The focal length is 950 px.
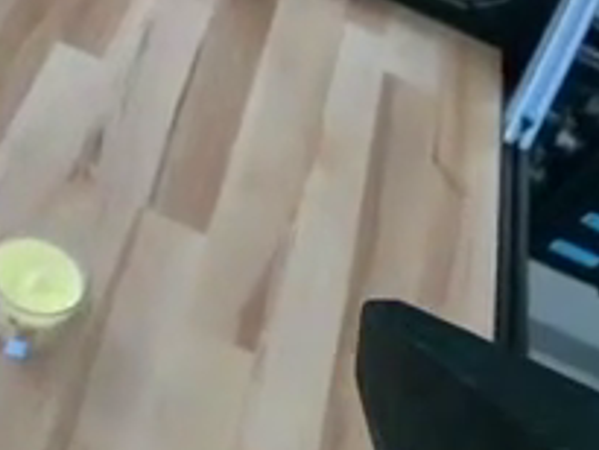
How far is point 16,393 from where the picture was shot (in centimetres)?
45.1

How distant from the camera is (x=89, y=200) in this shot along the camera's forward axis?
1.781 feet

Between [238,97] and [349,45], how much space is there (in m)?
0.130

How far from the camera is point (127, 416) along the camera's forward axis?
1.553 feet

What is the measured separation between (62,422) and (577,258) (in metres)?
0.633

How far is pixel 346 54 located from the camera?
74.0cm

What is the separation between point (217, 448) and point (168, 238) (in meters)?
0.128

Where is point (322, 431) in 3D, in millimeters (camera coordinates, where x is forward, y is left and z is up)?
(526, -10, -109)

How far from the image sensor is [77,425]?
0.458 metres

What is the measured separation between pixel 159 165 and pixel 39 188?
8.4 cm

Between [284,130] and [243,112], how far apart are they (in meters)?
0.030

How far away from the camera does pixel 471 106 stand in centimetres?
76.6

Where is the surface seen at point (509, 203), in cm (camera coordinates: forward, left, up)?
(71.6, -14.0, 1.6)

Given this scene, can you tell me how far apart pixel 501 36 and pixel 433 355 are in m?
0.757

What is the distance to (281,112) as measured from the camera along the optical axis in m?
0.664

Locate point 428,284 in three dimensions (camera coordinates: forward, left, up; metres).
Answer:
(0.629, -0.075, -0.037)

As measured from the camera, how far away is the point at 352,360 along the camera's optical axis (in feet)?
1.846

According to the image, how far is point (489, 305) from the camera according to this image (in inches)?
25.32
